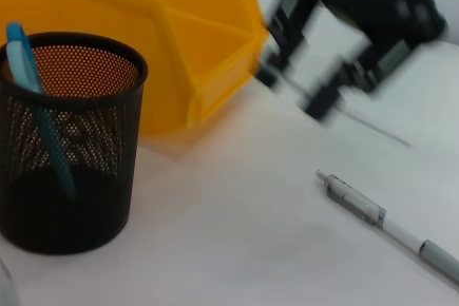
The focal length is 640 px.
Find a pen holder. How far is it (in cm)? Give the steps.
Pixel: (70, 144)
Edge pixels: (44, 253), (74, 33)
Size in pixels = sqrt((74 - 44)**2 + (253 - 33)**2) = 222 px
Real size ~ 12.7 cm
Distance from the camera = focal length * real size / size in pixels = 640 * 12.7 / 222 = 36.6 cm
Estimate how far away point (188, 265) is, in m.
0.377
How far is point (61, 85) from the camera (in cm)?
39.7
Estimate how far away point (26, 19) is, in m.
0.476
